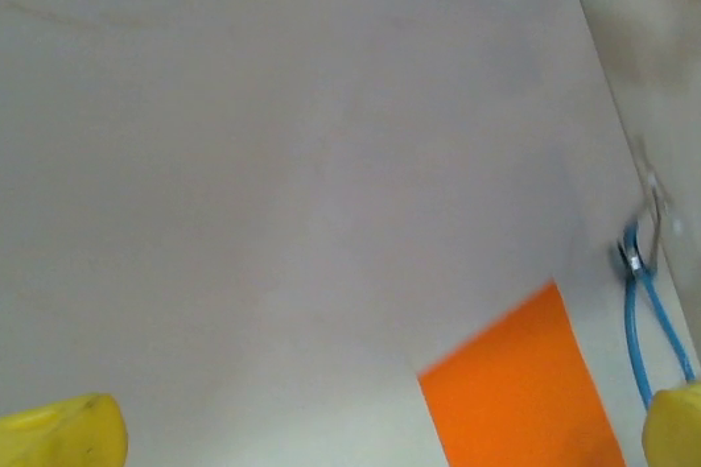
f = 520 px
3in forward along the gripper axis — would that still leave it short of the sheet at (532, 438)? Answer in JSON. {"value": true}
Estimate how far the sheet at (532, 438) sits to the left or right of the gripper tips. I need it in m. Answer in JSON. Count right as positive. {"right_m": 0.105}
